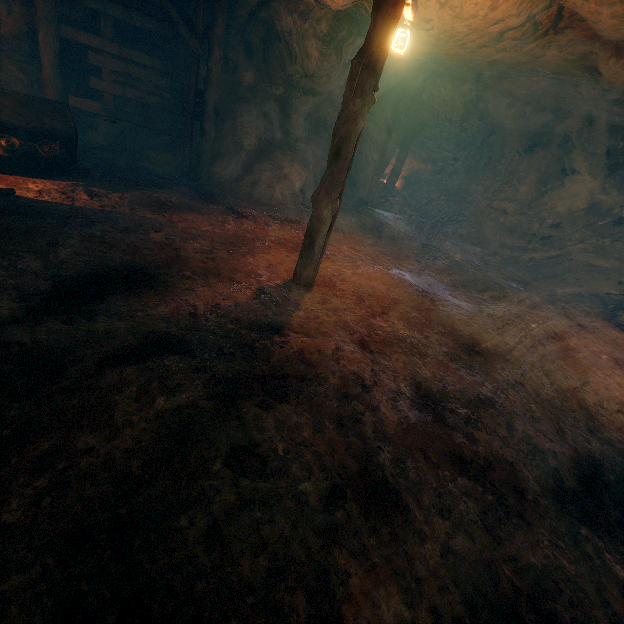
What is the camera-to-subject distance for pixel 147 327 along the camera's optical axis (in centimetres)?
329

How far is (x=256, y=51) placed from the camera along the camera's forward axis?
888cm

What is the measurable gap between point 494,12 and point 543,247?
9966 millimetres

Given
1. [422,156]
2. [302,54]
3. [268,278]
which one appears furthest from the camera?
[422,156]

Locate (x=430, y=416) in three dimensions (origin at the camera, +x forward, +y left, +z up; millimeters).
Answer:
(3375, -1281, -1134)

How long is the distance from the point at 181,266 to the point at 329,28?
7.76 meters

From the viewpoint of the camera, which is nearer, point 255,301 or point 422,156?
point 255,301

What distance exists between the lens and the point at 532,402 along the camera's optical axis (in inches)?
166

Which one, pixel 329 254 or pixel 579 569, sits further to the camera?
pixel 329 254

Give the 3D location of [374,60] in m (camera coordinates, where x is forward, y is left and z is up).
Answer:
(3.77, -0.76, 3.03)

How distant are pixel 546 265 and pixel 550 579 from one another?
1380cm

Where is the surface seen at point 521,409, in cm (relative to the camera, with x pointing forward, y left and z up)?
(397, -266, -125)

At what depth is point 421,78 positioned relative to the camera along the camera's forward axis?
11.8 metres

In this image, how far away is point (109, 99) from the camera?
7852 millimetres

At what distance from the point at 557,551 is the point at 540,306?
25.4 feet

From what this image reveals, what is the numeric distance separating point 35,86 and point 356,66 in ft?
29.4

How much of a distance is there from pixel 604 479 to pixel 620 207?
524 inches

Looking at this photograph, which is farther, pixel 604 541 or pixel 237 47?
pixel 237 47

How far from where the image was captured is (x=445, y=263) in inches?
345

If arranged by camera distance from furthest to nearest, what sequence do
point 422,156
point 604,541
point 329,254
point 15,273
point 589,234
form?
point 422,156 → point 589,234 → point 329,254 → point 15,273 → point 604,541

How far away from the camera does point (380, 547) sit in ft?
6.82

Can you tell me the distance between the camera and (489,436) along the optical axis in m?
3.35

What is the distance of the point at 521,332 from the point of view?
19.7ft
